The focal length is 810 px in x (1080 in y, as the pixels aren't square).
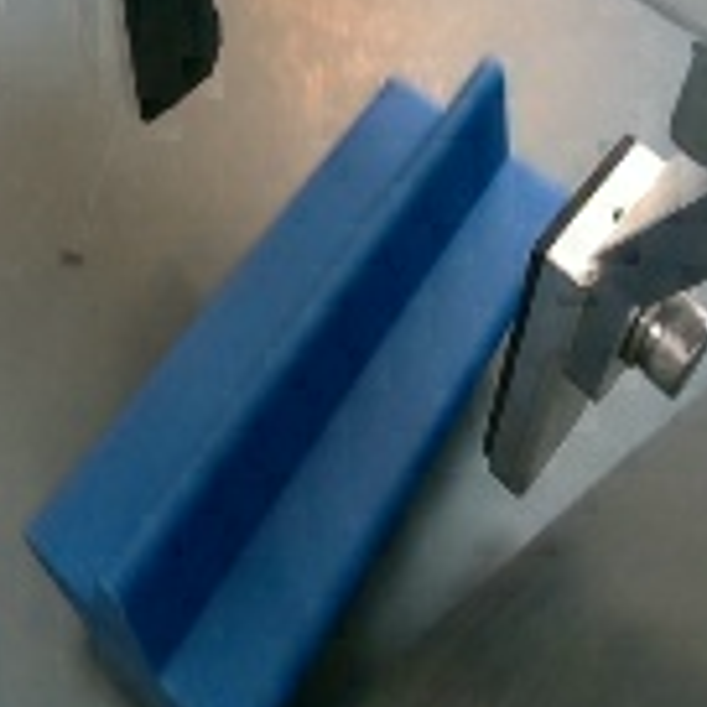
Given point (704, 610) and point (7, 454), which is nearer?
point (704, 610)

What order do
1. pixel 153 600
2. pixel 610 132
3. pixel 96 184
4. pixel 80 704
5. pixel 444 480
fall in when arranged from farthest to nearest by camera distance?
pixel 610 132
pixel 96 184
pixel 444 480
pixel 80 704
pixel 153 600

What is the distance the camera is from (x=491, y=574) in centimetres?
15.1

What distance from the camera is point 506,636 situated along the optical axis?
0.125m

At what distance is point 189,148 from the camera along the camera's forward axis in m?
0.194

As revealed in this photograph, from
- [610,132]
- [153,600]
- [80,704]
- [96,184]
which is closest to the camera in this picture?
[153,600]

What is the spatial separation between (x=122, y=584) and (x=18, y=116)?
12.6cm

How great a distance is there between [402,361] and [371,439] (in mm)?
13

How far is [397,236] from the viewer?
135 millimetres

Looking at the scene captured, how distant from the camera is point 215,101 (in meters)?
0.202

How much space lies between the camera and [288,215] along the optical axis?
0.148 meters

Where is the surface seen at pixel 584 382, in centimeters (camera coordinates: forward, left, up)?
(12.0, -3.3, -0.3)

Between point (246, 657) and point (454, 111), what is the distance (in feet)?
0.253

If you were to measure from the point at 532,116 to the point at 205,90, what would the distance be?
0.082 m

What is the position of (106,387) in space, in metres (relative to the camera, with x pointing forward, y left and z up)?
(0.162, 0.050, -0.005)

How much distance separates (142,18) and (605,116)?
4.67 inches

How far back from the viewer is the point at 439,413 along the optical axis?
133 mm

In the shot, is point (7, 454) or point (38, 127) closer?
point (7, 454)

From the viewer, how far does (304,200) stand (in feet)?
0.493

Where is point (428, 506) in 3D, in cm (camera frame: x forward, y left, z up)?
(15.6, -1.4, -2.2)

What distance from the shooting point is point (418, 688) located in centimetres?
12.5

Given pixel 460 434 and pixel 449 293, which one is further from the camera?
pixel 460 434

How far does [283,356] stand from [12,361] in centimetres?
7.6
